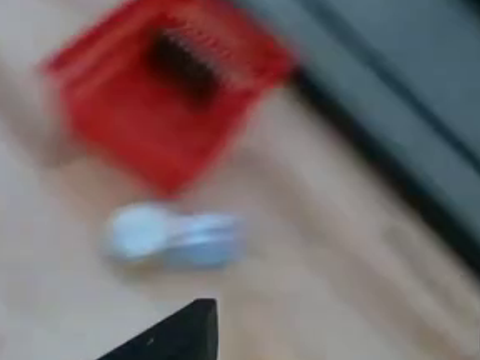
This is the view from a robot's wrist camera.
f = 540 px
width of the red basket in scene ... 12.2 centimeters.
